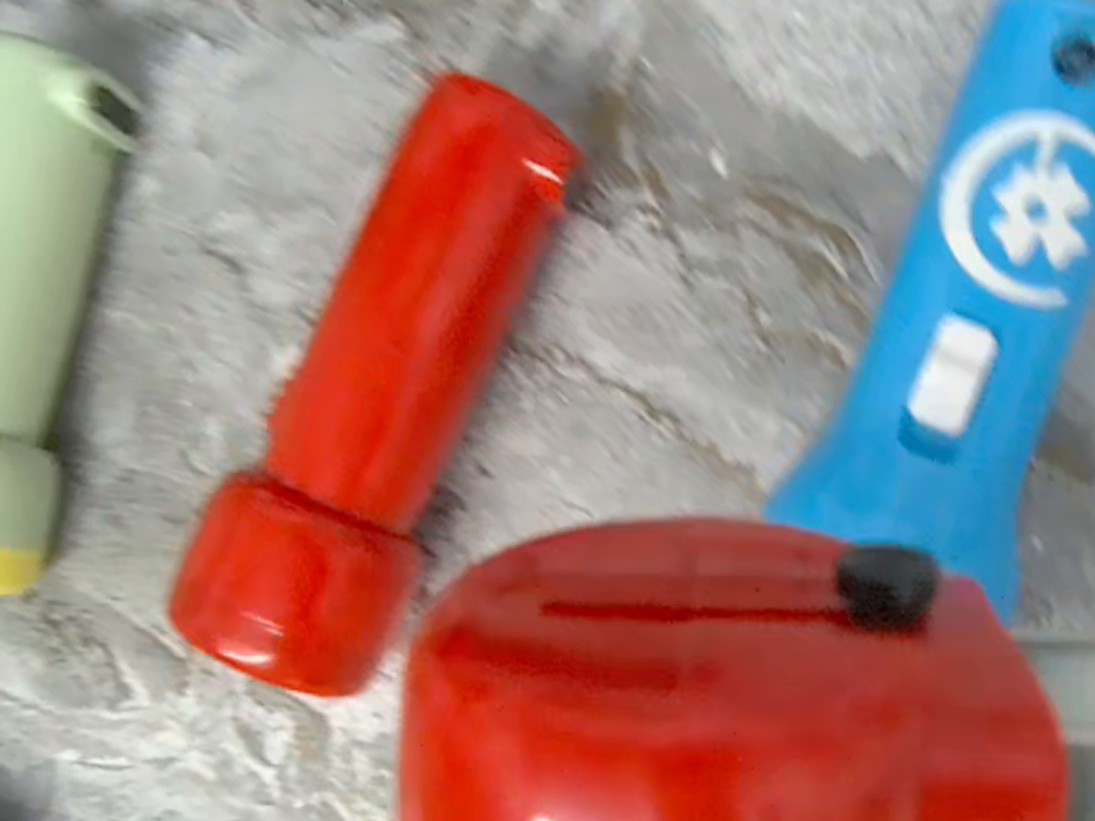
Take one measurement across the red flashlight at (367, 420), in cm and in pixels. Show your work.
Real span ~ 12.0 cm
Edge pixels: (252, 675), (515, 98)
Apparent span = sqrt((515 - 252)**2 + (675 - 98)**2) = 634 px
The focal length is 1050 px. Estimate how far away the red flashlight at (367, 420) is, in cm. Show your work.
Distance = focal length * real span / apparent span = 1050 * 12.0 / 634 = 19.9 cm
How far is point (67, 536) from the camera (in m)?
0.265
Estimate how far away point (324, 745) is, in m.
0.243
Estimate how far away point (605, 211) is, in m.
0.240
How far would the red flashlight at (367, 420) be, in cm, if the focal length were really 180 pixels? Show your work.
Distance = focal length * real span / apparent span = 180 * 12.0 / 634 = 3.4 cm
